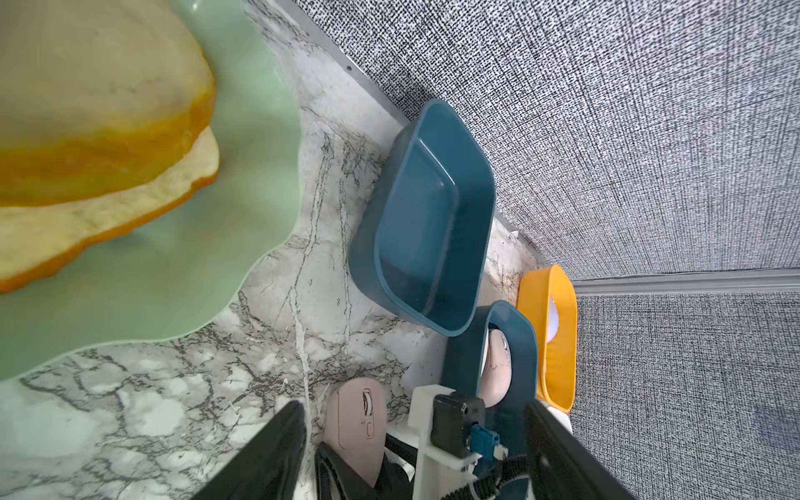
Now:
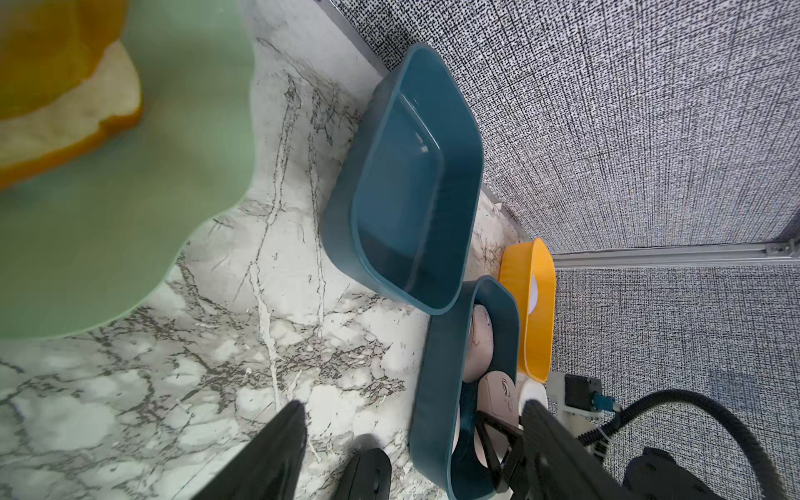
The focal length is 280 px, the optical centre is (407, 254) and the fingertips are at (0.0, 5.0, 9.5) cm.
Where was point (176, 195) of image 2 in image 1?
[240, 235]
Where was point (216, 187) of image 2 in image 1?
[271, 228]
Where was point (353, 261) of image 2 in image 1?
[375, 286]
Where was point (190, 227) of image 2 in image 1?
[252, 261]
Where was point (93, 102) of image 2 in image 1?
[189, 169]
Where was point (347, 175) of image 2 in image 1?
[371, 212]
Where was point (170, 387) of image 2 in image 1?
[225, 390]
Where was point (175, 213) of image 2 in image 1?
[241, 249]
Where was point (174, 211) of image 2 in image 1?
[240, 248]
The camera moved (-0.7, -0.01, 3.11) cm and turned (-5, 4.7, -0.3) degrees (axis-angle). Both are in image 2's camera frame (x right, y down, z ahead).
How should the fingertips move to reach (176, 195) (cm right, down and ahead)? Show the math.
In image 1: (240, 235)
Lens distortion: small
With the camera's turn undone = (240, 235) rotated by (5, -4.7, 0.3) degrees = (205, 207)
Parallax in x = 205 - 176 = 29 px
Pixels from centre = 205 - 407 = -202 px
Depth = (focal length * move right - pixels from centre * move ahead) / parallax = (280 * (-0.7) - (-202) * 3.11) / 29 = (-196 - (-628.22)) / 29 = 432.22 / 29 = 14.9 cm
Right of the camera ~ -12.4 cm
Down from the camera ~ -3.0 cm
Offset = (right, down, depth) - fingertips = (-12.4, -3.0, 14.9) - (0.0, 5.0, 9.5) = (-12.4, -8.0, 5.4) cm
Between the fingers? no
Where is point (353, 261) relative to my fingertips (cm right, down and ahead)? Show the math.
In image 1: (375, 286)
Lens distortion: small
With the camera's turn undone = (375, 286) rotated by (5, -4.7, 0.3) degrees = (352, 261)
Parallax in x = 352 - 353 = -1 px, too small to triangulate
Estimated depth ~ 21.2 cm
Right of the camera = (x - centre x) * depth / focal length = (353 - 407) * 21.2 / 280 = -4.1 cm
Down from the camera = (y - centre y) * depth / focal length = (261 - 254) * 21.2 / 280 = 0.5 cm
Offset = (right, down, depth) - fingertips = (-4.1, 0.5, 21.2) - (0.0, 5.0, 9.5) = (-4.1, -4.5, 11.7) cm
Between the fingers? no
